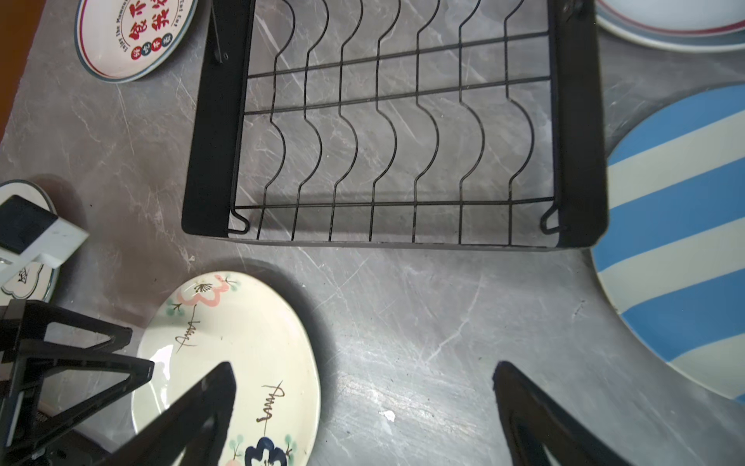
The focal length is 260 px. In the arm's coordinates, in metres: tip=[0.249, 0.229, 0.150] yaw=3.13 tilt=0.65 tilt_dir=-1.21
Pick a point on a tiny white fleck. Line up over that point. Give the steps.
Tiny white fleck: at (387, 415)
Going straight down, the gripper lands at: (403, 309)
Gap right in the picture ≈ -0.015 m
Gap up in the picture ≈ -0.081 m
Picture right, in the arm's axes = (cos(yaw), sin(yaw)) = (cos(3.13), sin(3.13)) = (-1.000, 0.012)
Picture up, in the arm's axes = (-sin(yaw), cos(yaw)) = (-0.012, -1.000)
Move = gap right · picture right + gap up · picture up = -0.015 · (-1.000, 0.012) + (-0.081) · (-0.012, -1.000) = (0.016, 0.081) m
New position = tip + move = (0.249, 0.229) + (0.016, 0.081) = (0.265, 0.310) m
Length of the move = √(0.016² + 0.081²) = 0.083 m
Lined up to begin with (within 0.02 m)? 0.083 ≥ 0.02, so no
